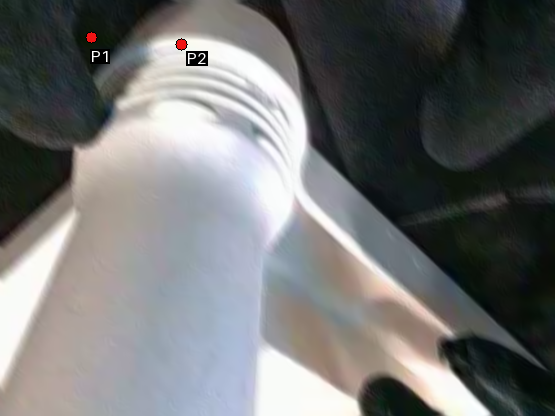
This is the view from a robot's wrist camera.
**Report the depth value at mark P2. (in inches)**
Maybe 4.2 inches.

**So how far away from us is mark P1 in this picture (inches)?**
It's about 5.8 inches away.

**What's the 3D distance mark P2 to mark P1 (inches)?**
I get 2.2 inches.

